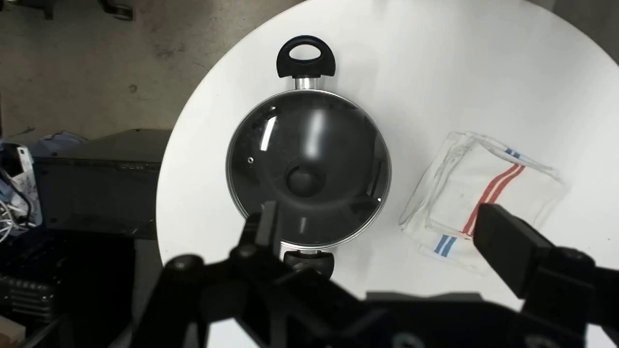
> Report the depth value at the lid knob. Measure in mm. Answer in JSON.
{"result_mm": 463}
